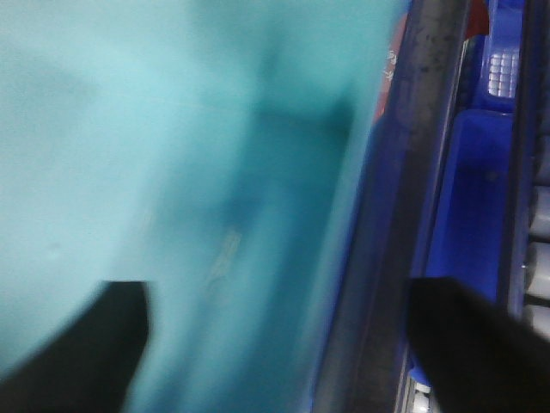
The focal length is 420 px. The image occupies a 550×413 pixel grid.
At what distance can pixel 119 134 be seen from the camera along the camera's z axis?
0.263m

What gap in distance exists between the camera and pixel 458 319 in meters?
0.094

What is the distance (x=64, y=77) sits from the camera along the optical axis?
10.49 inches

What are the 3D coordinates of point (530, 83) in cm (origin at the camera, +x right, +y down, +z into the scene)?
(18.1, -7.7, 30.2)

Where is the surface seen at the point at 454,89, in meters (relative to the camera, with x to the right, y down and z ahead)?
(0.098, -0.056, 0.233)

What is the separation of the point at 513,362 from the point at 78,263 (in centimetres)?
22.3

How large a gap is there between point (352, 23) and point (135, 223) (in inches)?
6.15

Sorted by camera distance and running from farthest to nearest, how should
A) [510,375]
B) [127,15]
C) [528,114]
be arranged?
1. [528,114]
2. [127,15]
3. [510,375]

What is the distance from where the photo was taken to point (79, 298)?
0.235 metres

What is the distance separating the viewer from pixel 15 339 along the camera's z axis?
23.0 cm

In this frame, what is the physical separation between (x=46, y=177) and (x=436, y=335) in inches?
9.33

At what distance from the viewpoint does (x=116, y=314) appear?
0.094m

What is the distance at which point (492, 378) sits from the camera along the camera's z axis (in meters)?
0.078

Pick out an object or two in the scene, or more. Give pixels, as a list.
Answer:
- dark blue bin (473, 188)

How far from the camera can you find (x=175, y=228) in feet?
0.788

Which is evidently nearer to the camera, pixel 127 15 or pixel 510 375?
pixel 510 375

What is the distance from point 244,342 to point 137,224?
0.290 feet

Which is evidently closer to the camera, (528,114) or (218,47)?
(218,47)
